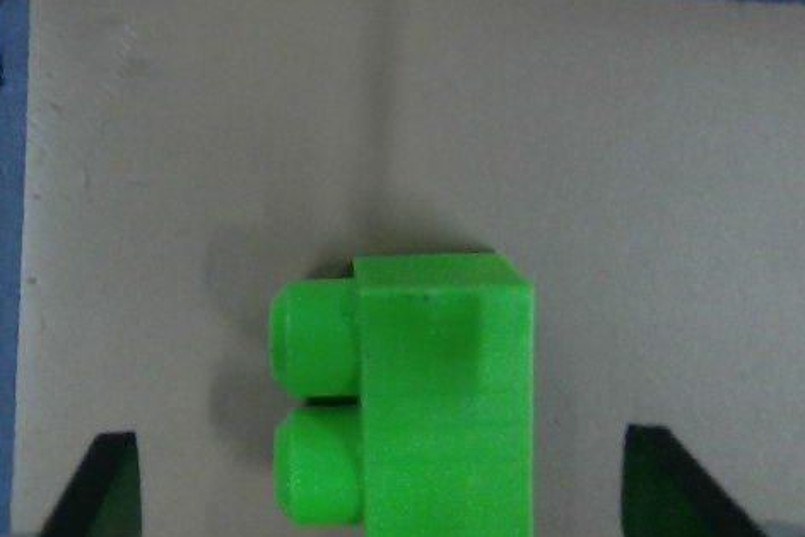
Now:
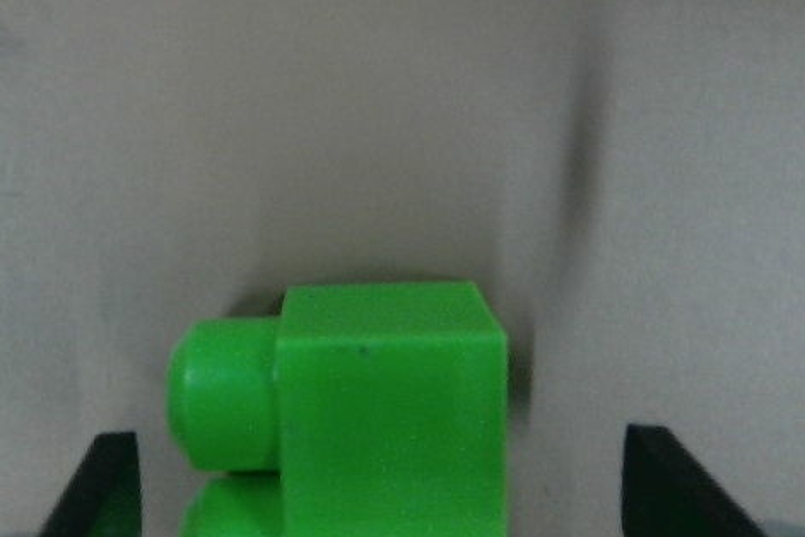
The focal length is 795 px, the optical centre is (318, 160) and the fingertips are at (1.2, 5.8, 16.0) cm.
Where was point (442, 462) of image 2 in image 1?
[484, 390]
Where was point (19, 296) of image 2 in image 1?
[139, 265]
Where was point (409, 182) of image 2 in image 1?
[451, 174]
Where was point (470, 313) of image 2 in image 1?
[505, 273]
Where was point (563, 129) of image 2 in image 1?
[571, 133]
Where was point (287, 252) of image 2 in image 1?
[354, 230]
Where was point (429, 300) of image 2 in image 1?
[472, 264]
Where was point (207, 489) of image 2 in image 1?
[294, 415]
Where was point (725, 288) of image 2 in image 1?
[697, 258]
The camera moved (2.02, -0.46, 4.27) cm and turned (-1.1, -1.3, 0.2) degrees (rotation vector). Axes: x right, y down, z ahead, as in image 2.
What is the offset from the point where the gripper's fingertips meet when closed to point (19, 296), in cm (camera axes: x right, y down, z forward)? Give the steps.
In image 1: (139, 265)
Lens distortion: small
Corrected for the turn = (139, 265) rotated by (1.1, 1.3, -0.2) degrees = (159, 250)
Disparity in x = 159 - 19 = 140 px
Pixels from centre = 159 - 318 = -159 px
Depth = (focal length * move right - pixels from centre * move ahead) / disparity = (795 * 2.02 - (-159) * 4.27) / 140 = (1605.9 - (-678.93)) / 140 = 2284.83 / 140 = 16.3 cm
Right of the camera = (x - centre x) * depth / focal length = (19 - 318) * 16.3 / 795 = -6.1 cm
Down from the camera = (y - centre y) * depth / focal length = (296 - 160) * 16.3 / 795 = 2.8 cm
Offset = (right, down, depth) - fingertips = (-6.1, 2.8, 16.3) - (1.2, 5.8, 16.0) = (-7.3, -3.0, 0.3) cm
Would the fingertips close on that exact spot? no
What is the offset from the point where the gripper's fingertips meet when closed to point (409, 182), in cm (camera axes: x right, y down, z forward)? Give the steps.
In image 1: (451, 174)
Lens distortion: small
Corrected for the turn = (451, 174) rotated by (1.1, 1.3, -0.2) degrees = (470, 158)
Disparity in x = 470 - 409 = 61 px
Pixels from centre = 470 - 318 = 152 px
Depth = (focal length * move right - pixels from centre * move ahead) / disparity = (795 * 2.02 - 152 * 4.27) / 61 = (1605.9 - 649.04) / 61 = 956.86 / 61 = 15.7 cm
Right of the camera = (x - centre x) * depth / focal length = (409 - 318) * 15.7 / 795 = 1.8 cm
Down from the camera = (y - centre y) * depth / focal length = (182 - 160) * 15.7 / 795 = 0.4 cm
Offset = (right, down, depth) - fingertips = (1.8, 0.4, 15.7) - (1.2, 5.8, 16.0) = (0.6, -5.4, -0.3) cm
Would the fingertips close on that exact spot? no
